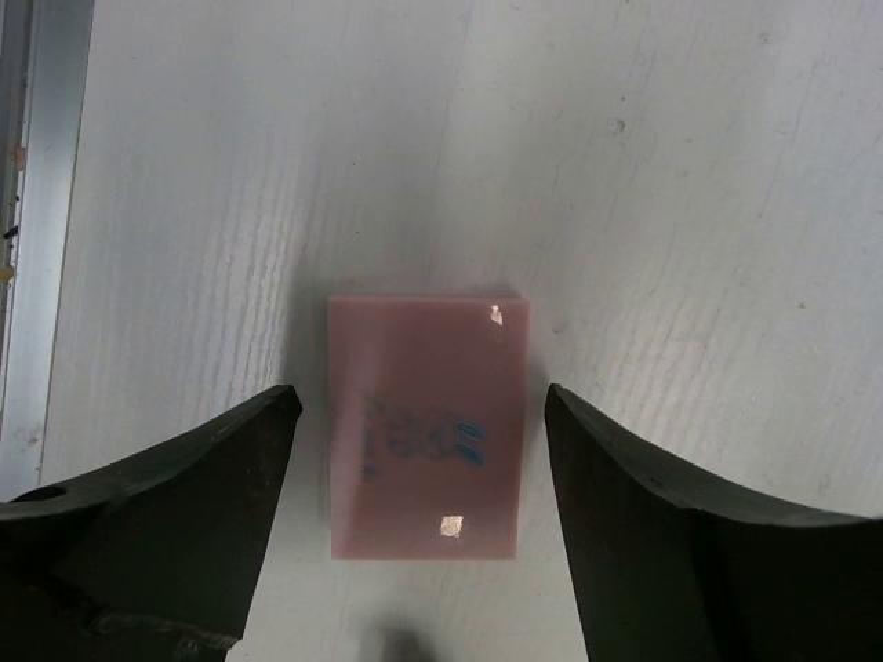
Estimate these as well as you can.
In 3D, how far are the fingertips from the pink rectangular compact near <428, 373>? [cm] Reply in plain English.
1.1 centimetres in a straight line.
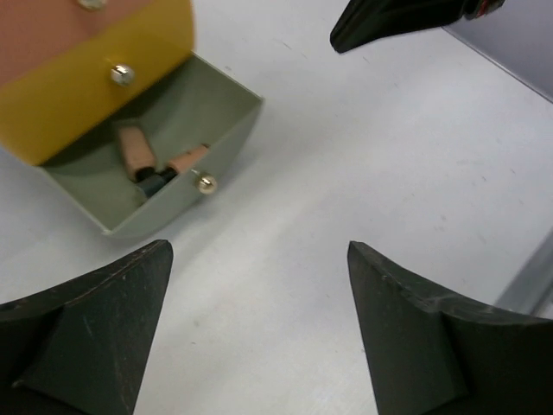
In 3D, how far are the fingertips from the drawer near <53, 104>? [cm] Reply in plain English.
24.5 centimetres in a straight line.
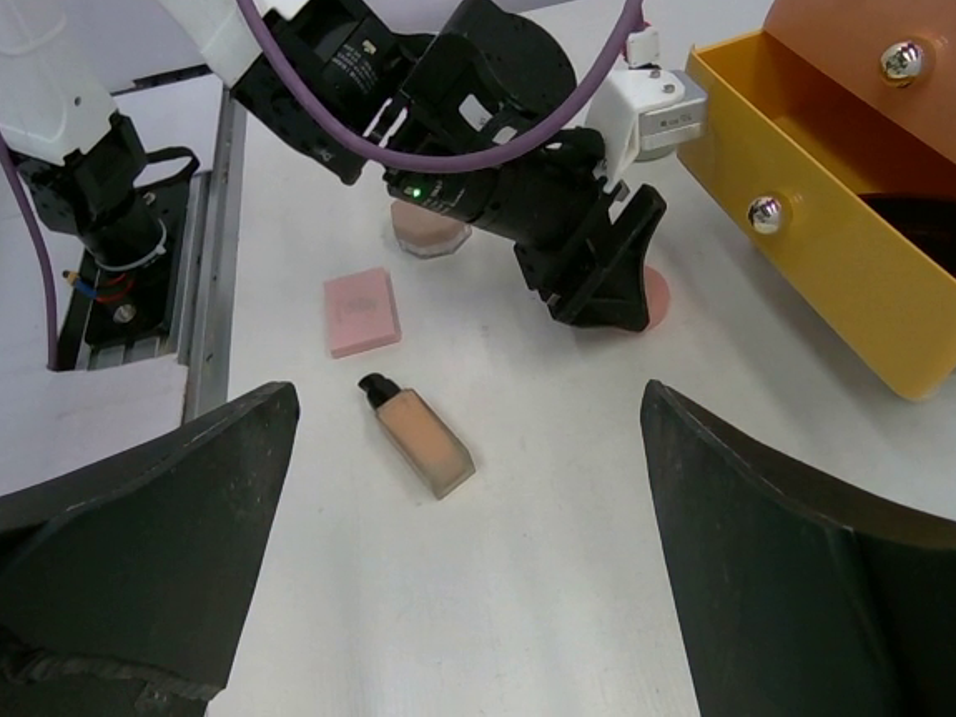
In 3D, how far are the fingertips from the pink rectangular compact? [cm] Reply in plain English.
38.8 centimetres in a straight line.
